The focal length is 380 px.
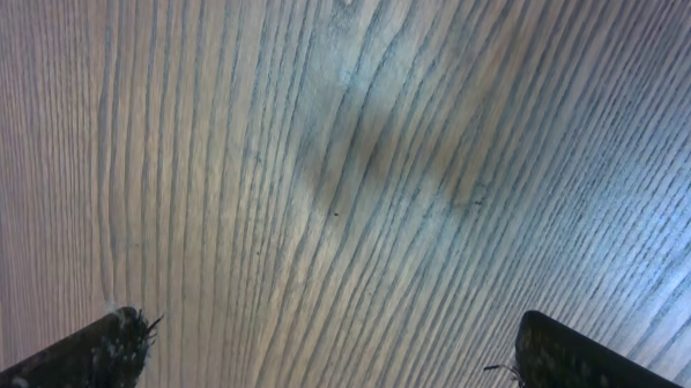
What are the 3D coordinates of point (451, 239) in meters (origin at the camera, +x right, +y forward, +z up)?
(0.048, 0.172, -0.021)

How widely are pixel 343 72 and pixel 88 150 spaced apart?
0.514 ft

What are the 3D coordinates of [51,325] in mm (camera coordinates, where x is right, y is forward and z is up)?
(-218, 271, -97)

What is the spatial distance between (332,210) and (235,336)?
0.356 ft

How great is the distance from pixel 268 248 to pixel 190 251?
2.00 inches

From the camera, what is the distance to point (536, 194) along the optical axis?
0.156 metres

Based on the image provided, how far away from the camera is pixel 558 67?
0.458ft

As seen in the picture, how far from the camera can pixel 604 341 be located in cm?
17.0

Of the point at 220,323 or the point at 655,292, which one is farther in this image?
the point at 220,323

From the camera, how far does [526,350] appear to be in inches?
3.67

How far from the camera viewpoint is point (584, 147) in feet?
0.480

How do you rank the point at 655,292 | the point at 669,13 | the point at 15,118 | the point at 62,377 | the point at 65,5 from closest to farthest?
the point at 62,377 < the point at 669,13 < the point at 655,292 < the point at 65,5 < the point at 15,118

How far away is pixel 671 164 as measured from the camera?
14.1 cm

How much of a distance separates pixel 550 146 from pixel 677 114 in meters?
0.041

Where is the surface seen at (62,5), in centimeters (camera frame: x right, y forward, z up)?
(-14.2, 18.3, 9.5)

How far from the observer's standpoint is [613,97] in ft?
0.455

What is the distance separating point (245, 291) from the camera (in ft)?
0.697

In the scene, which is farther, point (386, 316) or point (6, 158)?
point (6, 158)

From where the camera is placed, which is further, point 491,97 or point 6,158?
point 6,158

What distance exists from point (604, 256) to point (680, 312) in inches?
1.49

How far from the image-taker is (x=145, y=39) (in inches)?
7.00

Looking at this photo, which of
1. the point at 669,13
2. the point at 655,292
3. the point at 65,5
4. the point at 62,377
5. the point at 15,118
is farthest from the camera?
the point at 15,118

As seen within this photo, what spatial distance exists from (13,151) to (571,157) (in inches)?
11.97
